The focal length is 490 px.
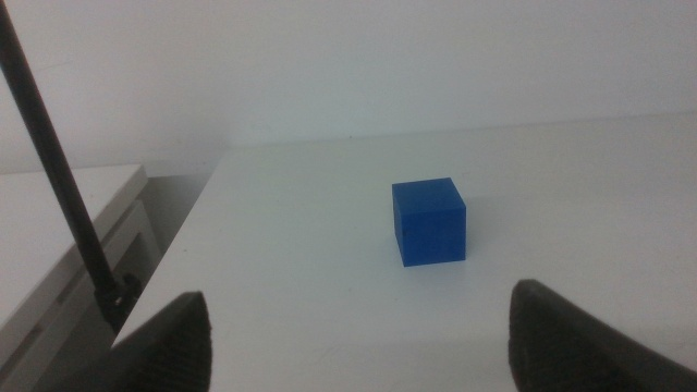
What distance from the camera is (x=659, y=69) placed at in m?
0.579

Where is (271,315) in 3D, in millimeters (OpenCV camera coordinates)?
(-62, 88, 370)

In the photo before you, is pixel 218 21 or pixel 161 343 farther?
pixel 218 21

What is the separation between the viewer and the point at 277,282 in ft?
1.325

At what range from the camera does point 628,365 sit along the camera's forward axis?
7.7 cm

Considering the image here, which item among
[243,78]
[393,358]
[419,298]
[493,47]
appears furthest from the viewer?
[243,78]

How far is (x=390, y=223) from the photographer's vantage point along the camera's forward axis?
0.461m

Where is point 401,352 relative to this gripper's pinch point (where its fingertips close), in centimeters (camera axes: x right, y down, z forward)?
(2.7, 7.2, 20.5)

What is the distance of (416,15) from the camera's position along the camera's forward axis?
1.864ft

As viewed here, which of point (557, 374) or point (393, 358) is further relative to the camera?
point (393, 358)

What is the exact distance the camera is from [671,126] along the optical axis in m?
0.574

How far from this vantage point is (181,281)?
42.0 centimetres

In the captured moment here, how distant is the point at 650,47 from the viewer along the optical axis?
0.568m

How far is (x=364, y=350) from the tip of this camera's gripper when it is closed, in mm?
222

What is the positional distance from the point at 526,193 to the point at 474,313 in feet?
0.590

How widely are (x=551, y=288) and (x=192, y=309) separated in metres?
0.314

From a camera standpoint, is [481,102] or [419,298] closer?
[419,298]

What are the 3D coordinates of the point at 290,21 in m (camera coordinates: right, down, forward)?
(-0.075, -0.208, 0.579)

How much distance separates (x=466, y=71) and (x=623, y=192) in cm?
23.0

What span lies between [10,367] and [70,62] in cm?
38.5

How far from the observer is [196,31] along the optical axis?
1.938 ft

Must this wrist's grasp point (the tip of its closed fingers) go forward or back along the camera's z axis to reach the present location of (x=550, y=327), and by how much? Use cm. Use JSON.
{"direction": "back", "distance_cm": 2.3}

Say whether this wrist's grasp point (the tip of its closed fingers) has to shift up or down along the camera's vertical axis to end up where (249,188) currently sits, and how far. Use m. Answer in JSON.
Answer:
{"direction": "up", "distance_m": 0.039}

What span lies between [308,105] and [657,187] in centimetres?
39.5

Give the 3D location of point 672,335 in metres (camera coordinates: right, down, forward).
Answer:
(0.199, 0.086, 0.309)

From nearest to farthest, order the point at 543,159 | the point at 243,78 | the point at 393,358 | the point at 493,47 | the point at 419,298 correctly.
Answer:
the point at 393,358
the point at 419,298
the point at 543,159
the point at 493,47
the point at 243,78

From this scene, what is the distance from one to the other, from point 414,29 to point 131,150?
0.410m
